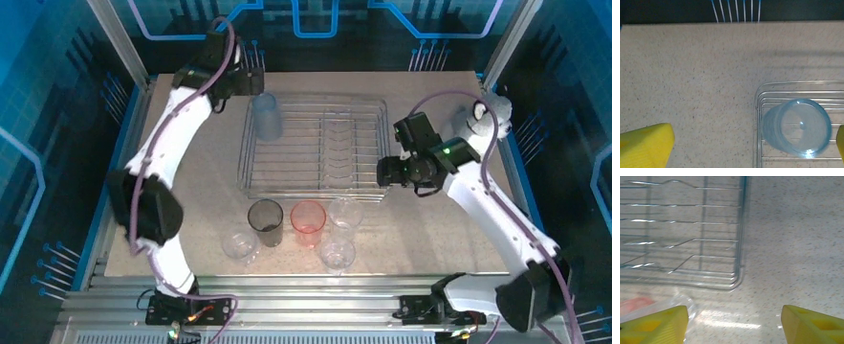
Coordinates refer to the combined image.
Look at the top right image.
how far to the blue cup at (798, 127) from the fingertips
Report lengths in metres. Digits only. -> 0.107
